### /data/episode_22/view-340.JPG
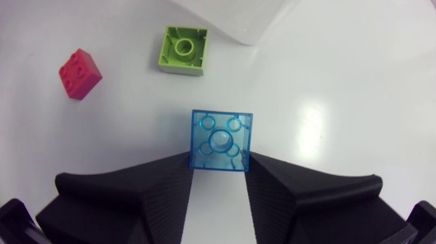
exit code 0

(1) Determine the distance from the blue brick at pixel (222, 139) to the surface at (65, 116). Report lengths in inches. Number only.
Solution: 6.1
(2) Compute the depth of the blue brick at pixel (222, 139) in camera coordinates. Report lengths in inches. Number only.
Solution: 3.8
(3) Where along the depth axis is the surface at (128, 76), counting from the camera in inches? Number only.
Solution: 5.5
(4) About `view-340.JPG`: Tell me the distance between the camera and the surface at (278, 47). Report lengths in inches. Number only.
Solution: 5.7
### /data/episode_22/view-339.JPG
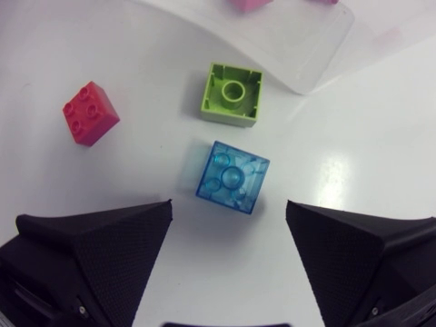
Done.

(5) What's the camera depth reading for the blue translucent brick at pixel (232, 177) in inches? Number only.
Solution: 4.3
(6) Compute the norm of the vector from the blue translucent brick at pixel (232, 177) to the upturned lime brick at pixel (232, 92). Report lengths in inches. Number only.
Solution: 2.0
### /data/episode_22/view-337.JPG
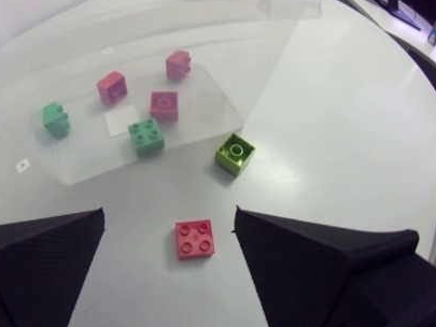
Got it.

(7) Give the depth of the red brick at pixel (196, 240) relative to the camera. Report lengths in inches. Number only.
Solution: 8.1
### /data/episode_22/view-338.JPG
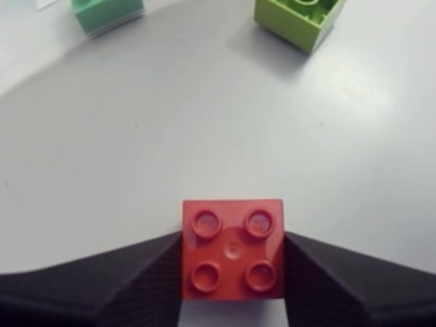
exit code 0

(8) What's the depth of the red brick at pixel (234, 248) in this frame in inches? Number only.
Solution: 3.9
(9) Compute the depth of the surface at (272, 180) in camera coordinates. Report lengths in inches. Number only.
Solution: 5.1
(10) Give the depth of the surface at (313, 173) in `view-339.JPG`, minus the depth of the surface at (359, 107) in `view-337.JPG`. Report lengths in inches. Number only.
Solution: -9.1
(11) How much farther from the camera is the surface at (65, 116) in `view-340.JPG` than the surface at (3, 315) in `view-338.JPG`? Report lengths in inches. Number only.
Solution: 3.8
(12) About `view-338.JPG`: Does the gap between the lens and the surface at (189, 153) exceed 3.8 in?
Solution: yes
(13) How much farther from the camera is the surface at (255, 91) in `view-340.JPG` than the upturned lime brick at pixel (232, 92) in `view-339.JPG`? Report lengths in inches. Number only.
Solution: 1.0
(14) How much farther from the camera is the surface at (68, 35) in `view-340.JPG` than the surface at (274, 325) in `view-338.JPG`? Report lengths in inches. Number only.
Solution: 0.9
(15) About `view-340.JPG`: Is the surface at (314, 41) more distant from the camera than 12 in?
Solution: no
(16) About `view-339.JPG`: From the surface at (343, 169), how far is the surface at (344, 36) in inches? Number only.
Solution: 4.8
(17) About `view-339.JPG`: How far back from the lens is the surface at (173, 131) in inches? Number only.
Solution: 5.2
